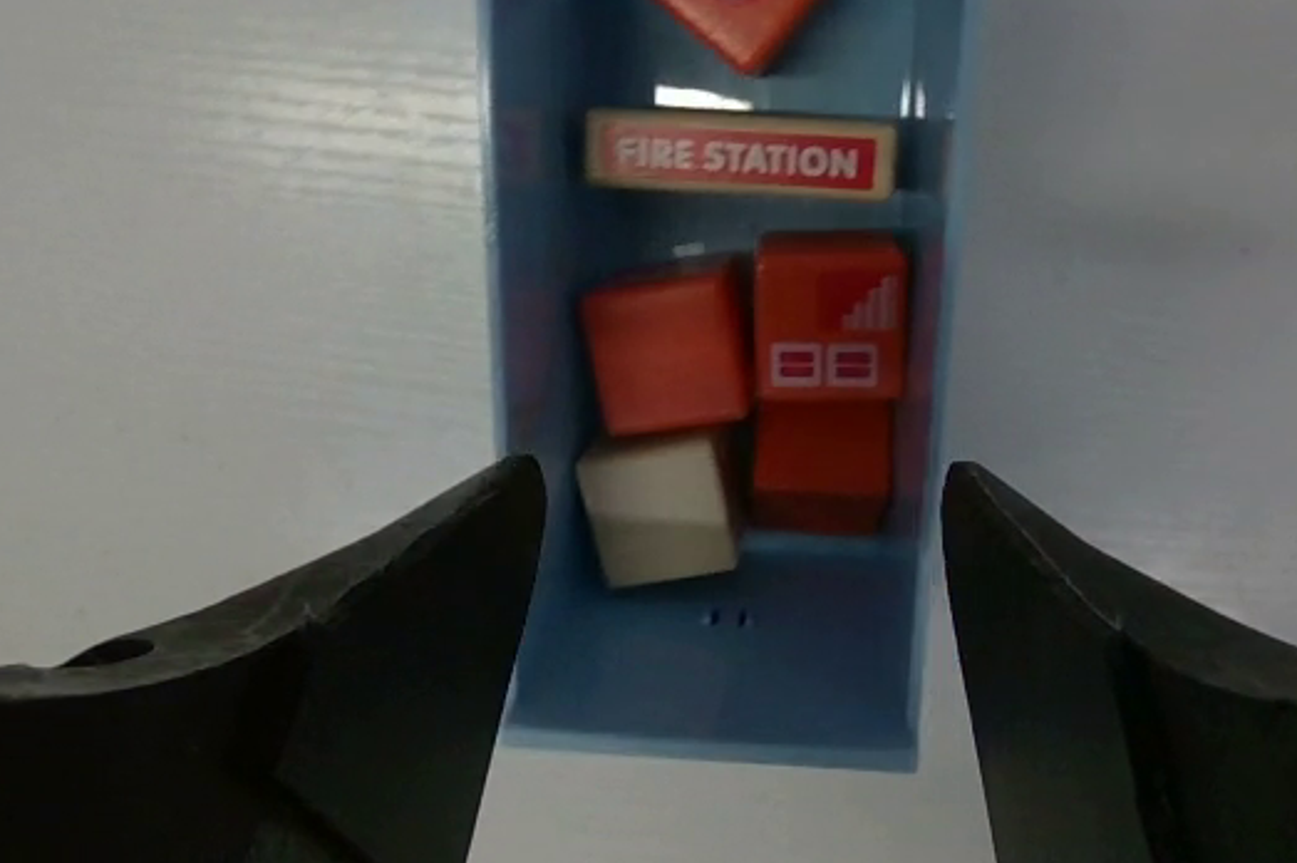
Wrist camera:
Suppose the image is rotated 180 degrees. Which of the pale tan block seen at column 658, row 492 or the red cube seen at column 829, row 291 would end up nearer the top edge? the pale tan block
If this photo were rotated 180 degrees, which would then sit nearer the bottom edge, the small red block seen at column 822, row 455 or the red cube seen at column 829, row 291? the red cube
